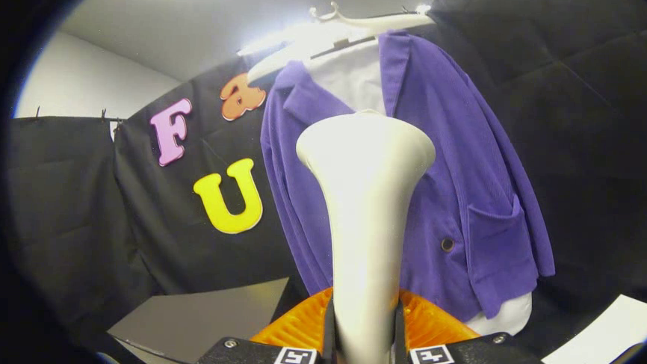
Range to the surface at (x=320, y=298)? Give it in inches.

4.9 inches

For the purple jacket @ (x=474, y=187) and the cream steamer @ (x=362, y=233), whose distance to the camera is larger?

The purple jacket

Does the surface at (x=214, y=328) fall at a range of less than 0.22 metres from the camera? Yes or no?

No

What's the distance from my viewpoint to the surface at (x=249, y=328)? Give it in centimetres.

32.8 centimetres

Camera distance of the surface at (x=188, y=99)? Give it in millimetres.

1057 millimetres

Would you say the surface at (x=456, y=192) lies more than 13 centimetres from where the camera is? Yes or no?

Yes

